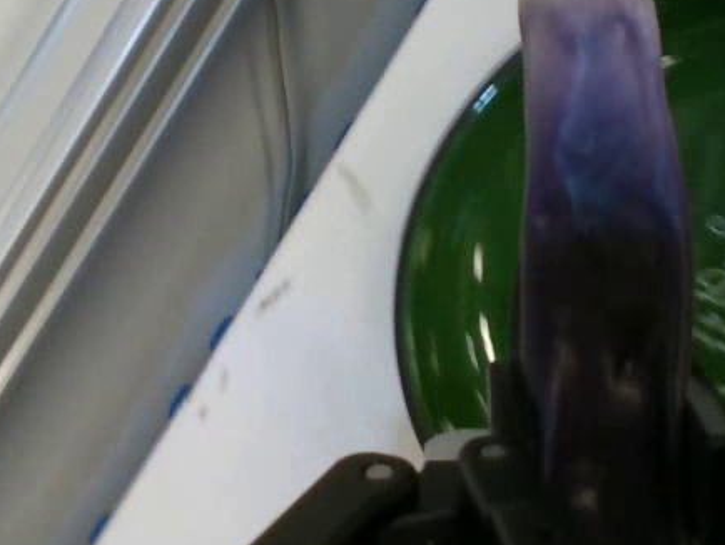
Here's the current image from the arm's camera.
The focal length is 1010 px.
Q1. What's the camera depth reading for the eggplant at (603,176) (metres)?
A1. I'd estimate 0.154 m.

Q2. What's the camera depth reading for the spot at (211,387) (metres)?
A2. I'd estimate 0.419 m.

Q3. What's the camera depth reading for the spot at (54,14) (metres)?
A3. I'd estimate 0.493 m.

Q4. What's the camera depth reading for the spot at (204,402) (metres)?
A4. I'd estimate 0.419 m.

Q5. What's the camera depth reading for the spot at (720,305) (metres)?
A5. I'd estimate 0.336 m.

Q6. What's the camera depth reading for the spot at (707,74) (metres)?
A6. I'd estimate 0.345 m.

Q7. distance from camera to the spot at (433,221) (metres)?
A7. I'd say 0.359 m.

